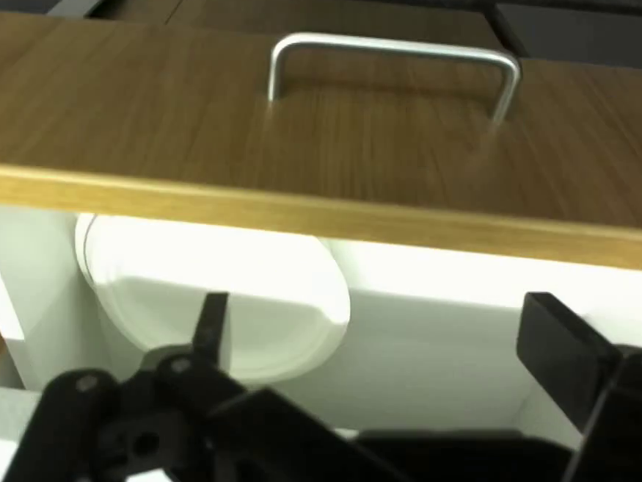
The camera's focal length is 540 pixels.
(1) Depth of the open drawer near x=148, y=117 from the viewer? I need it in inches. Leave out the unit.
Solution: 8.8
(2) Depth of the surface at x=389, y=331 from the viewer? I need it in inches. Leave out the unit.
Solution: 16.2
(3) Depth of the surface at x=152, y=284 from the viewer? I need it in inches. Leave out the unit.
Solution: 14.3
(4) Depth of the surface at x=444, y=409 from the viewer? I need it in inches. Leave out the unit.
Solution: 18.2
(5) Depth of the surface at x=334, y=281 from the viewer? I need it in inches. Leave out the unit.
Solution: 13.4
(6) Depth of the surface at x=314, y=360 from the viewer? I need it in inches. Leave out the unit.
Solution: 14.8
